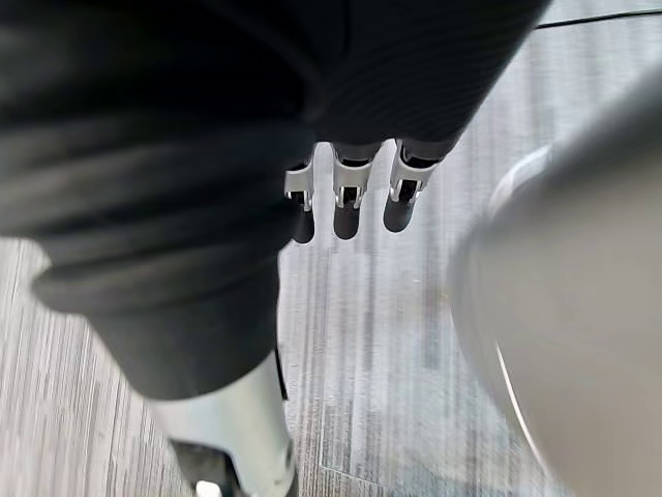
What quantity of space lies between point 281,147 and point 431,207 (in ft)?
1.945

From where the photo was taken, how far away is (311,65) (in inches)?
2.16

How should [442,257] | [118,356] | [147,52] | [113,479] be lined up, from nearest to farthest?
[147,52], [118,356], [442,257], [113,479]

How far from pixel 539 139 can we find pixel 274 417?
0.647m

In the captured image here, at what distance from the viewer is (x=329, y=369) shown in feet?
2.205

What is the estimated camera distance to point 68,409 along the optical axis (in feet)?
3.612

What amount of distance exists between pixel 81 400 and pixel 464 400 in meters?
1.224

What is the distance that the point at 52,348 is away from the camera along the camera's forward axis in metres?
1.185

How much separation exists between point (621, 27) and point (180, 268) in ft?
2.551

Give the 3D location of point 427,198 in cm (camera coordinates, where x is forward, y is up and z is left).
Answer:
(61.1, 12.3, -20.3)

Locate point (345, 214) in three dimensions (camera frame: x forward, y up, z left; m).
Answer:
(0.172, 0.025, -0.013)

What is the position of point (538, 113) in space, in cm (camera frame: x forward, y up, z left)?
(54.0, 25.5, -37.1)

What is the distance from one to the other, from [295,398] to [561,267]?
637mm

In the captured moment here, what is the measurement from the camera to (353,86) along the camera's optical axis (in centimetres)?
6.6

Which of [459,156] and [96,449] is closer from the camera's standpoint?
[459,156]

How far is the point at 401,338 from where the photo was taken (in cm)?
61.0

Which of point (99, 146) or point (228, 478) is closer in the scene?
point (99, 146)

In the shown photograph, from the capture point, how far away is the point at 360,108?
0.073 m

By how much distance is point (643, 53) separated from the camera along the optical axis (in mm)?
479

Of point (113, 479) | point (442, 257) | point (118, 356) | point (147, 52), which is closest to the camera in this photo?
point (147, 52)

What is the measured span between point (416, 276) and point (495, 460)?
331 mm

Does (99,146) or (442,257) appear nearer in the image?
(99,146)

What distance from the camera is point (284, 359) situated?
0.726 m
